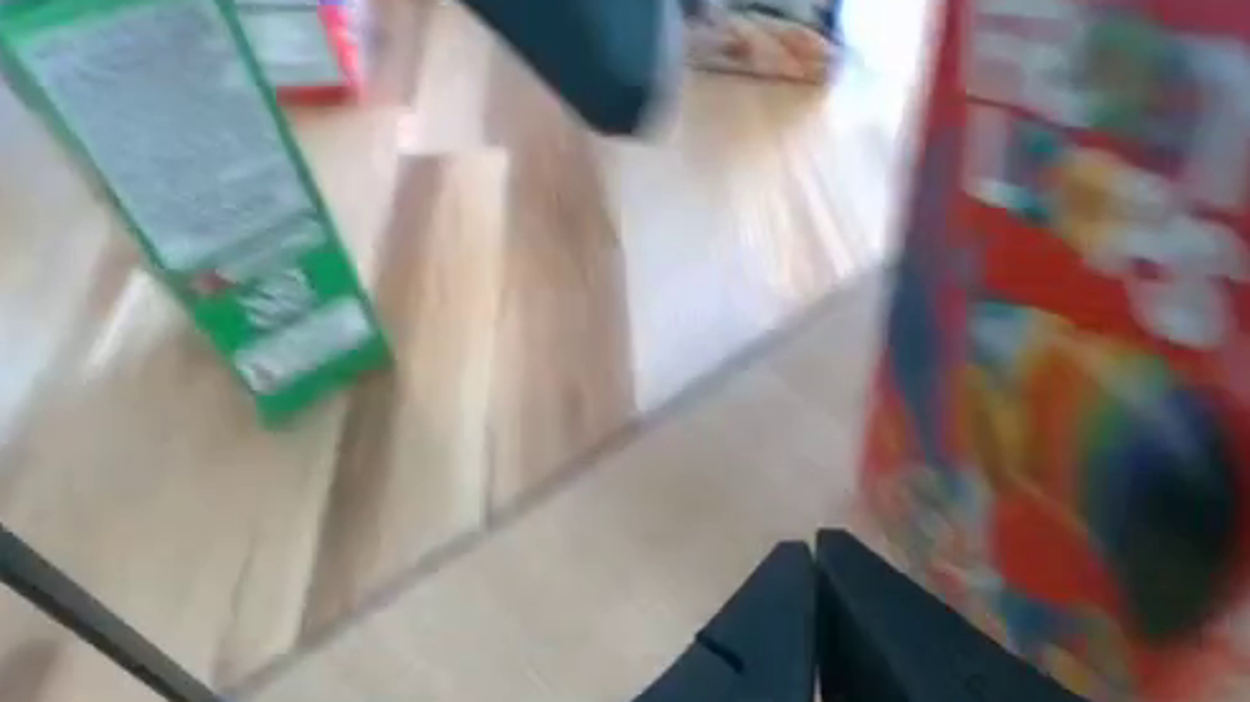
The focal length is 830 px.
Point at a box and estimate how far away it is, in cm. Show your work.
Location: (122, 49)
Opposite edges: (110, 200), (270, 97)
Apparent span = √((270 − 110)² + (200 − 97)²) = 190 px
Real span ≈ 4.2 cm
Depth = focal length × real span / apparent span = 830 × 4.2 / 190 = 18.3 cm
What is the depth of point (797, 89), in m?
0.373
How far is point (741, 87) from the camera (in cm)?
37.5
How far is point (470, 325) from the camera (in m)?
0.276
